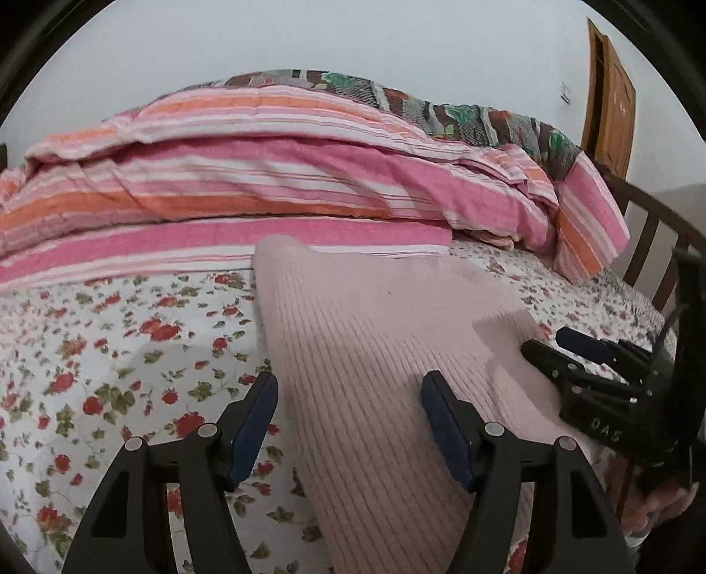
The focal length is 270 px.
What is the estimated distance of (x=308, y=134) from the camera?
291 millimetres

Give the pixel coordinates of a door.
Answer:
(610, 115)

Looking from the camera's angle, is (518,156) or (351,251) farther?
(518,156)

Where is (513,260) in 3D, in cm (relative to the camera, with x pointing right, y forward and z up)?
(31.5, 44.4, 8.9)

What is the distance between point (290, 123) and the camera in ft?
0.916

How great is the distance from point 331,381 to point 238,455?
6.3 cm

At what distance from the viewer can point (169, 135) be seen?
0.761 ft

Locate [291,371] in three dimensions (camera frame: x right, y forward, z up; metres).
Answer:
(-0.029, 0.134, -0.033)

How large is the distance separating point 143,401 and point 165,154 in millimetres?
301

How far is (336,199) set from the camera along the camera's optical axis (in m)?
0.350

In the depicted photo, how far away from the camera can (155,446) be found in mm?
63

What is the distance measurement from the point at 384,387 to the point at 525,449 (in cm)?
7.0

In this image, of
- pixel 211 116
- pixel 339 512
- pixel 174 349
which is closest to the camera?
pixel 339 512

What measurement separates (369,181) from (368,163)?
0.083ft

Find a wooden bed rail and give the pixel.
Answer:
(649, 230)

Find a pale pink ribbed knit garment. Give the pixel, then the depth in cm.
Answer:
(375, 331), 15.4 cm

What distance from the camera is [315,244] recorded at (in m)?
0.321

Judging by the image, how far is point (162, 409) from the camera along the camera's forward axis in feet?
0.407

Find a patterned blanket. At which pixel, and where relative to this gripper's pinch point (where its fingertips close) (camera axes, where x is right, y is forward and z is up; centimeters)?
[441, 110], offset (20.5, 32.6, 46.8)

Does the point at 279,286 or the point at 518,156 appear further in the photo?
the point at 518,156

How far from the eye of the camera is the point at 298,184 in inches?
12.67

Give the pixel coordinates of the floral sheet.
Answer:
[110,353]
